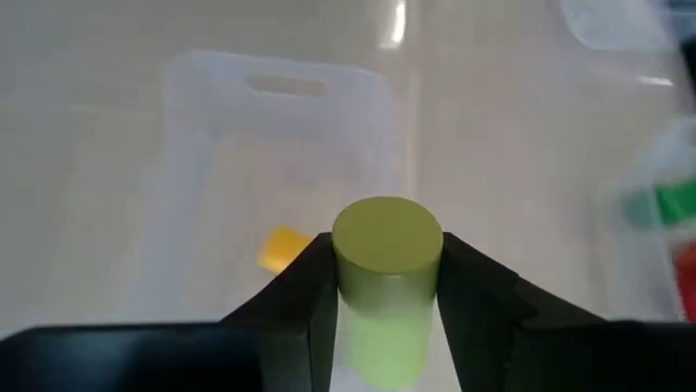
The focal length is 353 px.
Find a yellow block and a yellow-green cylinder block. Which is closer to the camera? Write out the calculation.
Yellow block: at (281, 250), depth ≈ 22.8 cm
Yellow-green cylinder block: at (387, 262), depth ≈ 8.8 cm
Comparison: 8.8 < 22.8
Closer to the camera: yellow-green cylinder block
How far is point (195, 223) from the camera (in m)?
0.259
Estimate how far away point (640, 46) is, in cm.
36.0
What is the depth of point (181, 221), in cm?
25.9
